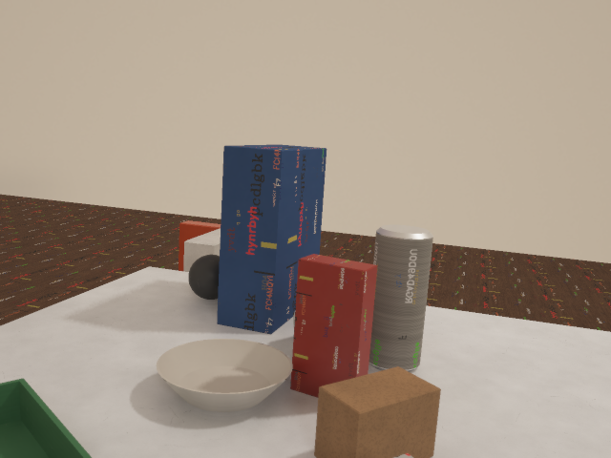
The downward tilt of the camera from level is 10 degrees.
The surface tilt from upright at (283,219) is 0 degrees.
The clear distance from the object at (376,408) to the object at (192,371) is 59 millimeters.
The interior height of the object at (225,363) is 19 millimeters.
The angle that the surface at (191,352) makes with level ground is 51 degrees.
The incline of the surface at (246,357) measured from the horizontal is 50 degrees.
